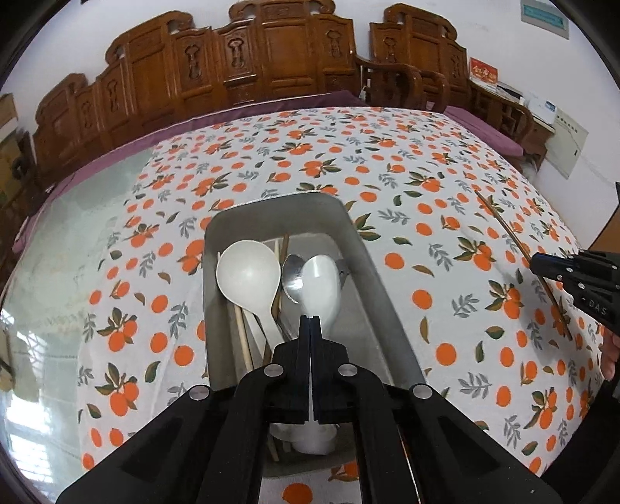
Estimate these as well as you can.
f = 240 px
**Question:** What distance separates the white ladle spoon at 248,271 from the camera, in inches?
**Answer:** 7.7 in

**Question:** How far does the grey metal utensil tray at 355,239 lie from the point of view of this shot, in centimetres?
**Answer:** 18.8 cm

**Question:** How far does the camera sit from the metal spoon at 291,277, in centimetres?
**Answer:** 19.8 cm

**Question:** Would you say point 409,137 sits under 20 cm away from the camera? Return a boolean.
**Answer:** false

